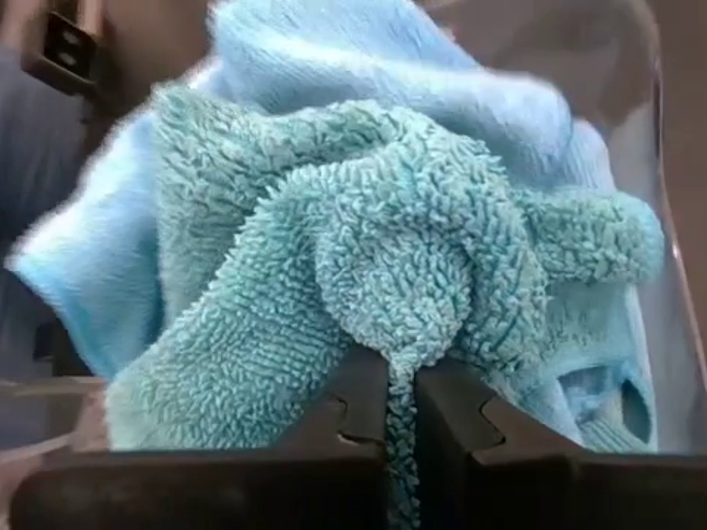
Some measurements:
As the crow flies, the turquoise towel seen at (366, 252) to the surface at (617, 331) is 6.6 centimeters.
The straight-line distance between the surface at (389, 205) and the surface at (40, 202) is 78.4 centimeters.
As the crow flies, the surface at (500, 261) to the surface at (254, 177) is 5.5 centimeters.
The turquoise towel seen at (366, 252) lies at roughly 9.4 centimeters from the camera.
